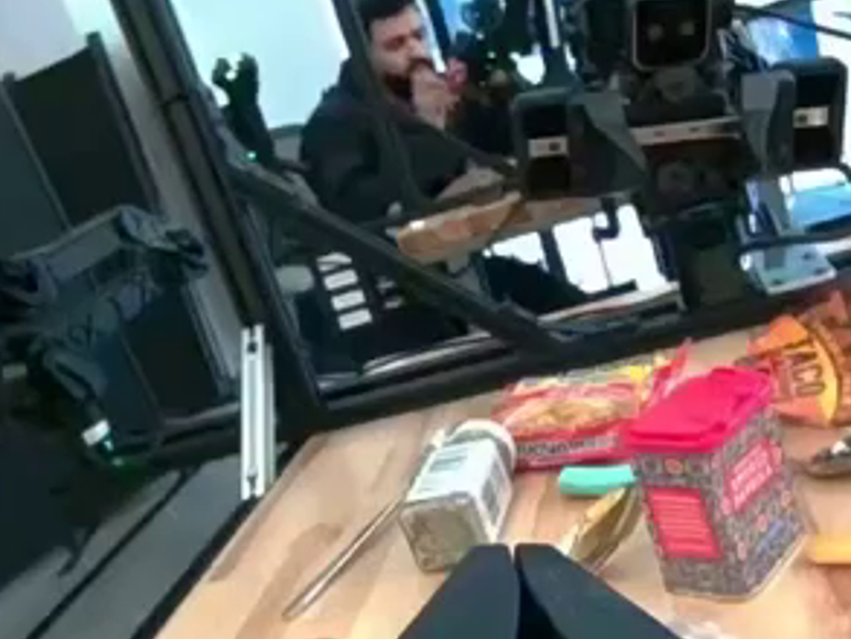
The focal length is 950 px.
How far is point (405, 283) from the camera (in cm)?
76.3
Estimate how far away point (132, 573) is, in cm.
65.6
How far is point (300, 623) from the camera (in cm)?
52.2
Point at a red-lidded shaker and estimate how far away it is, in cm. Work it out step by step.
Position in the image: (707, 437)
Opposite edges: (690, 381), (740, 596)
Apparent size = √((740 - 690)² + (596 - 381)²) = 221 px
Real size ≈ 9.7 cm
Distance = focal length × real size / apparent size = 950 × 9.7 / 221 = 41.7 cm
